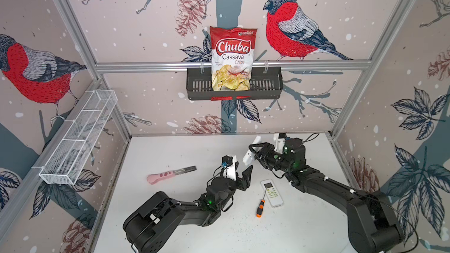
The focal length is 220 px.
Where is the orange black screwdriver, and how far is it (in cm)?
(259, 212), 91.5 cm
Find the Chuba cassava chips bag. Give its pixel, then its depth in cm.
(233, 49), 84.1 cm
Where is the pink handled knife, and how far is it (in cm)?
(156, 177), 102.3 cm
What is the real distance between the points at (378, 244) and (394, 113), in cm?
59.6
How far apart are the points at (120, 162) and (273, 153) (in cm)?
83.3
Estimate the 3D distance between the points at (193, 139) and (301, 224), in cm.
72.3
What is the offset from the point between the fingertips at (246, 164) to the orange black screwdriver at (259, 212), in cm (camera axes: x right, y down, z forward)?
6.3, 20.2, 5.7
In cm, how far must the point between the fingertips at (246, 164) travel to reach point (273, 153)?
12.0
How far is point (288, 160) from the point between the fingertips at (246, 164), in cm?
18.0
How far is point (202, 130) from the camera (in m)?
1.265
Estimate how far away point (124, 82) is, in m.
1.026
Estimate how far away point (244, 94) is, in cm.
90.7
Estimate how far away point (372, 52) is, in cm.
91.6
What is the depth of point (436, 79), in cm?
66.3
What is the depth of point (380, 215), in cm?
51.1
